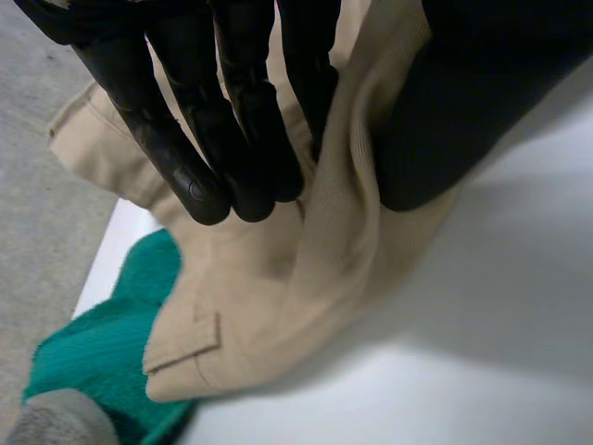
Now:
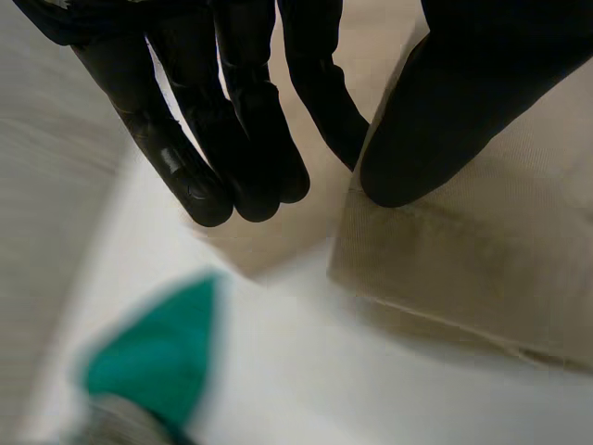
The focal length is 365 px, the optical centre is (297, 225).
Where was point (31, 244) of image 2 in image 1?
[24, 245]
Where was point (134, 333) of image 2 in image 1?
[112, 309]
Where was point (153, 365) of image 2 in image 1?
[130, 346]
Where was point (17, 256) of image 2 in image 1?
[6, 259]
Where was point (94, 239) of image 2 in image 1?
[97, 242]
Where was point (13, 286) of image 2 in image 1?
[1, 295]
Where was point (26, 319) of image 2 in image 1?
[16, 335]
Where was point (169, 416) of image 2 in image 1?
[149, 422]
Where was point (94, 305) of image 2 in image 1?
hidden
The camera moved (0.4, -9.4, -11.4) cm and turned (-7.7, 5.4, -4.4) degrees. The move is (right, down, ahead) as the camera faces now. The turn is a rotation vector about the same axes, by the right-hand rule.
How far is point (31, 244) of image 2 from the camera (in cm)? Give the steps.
Match in image 1: (24, 245)
Lens distortion: small
Corrected for the turn = (24, 245) rotated by (7.7, -5.4, 4.4) degrees = (-35, 171)
Shift in y = 171 - 244 = -73 px
Pixels from centre = 171 - 225 = -54 px
Depth = (focal length · move down - pixels from centre · move ahead) / shift = (365 · (-9.4) - (-54) · (-11.4)) / (-73) = (-3431 - 615.6) / (-73) = -4046.6 / (-73) = 55.4 cm
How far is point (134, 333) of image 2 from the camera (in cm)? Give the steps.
Match in image 1: (112, 309)
Lens distortion: small
Corrected for the turn = (112, 309) rotated by (7.7, -5.4, 4.4) degrees = (66, 246)
Shift in y = 246 - 333 = -87 px
Pixels from centre = 246 - 225 = 21 px
Depth = (focal length · move down - pixels from centre · move ahead) / shift = (365 · (-9.4) - 21 · (-11.4)) / (-87) = (-3431 - (-239.4)) / (-87) = -3191.6 / (-87) = 36.7 cm
